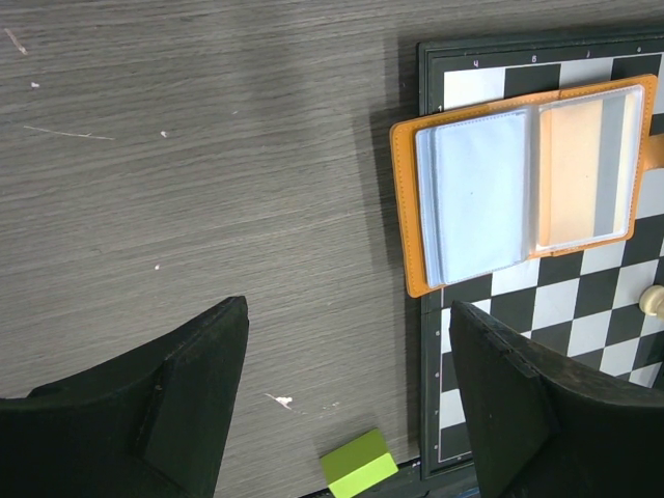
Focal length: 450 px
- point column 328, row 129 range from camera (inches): 10
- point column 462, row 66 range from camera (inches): 9
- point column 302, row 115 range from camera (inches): 9
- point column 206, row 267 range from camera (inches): 10
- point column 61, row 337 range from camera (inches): 10
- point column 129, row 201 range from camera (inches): 9
